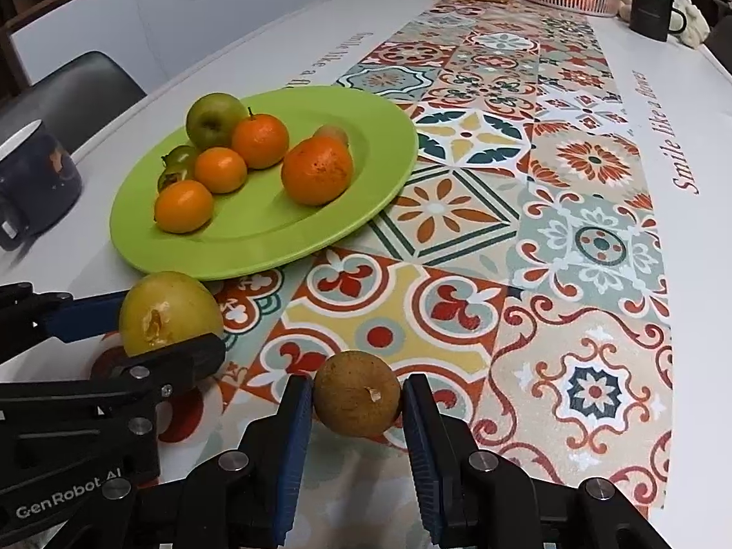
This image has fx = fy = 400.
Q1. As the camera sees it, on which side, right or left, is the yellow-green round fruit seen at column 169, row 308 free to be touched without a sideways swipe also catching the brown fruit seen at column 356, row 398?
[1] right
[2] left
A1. 2

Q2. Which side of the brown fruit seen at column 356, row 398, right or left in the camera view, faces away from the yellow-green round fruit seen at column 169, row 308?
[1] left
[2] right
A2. 2

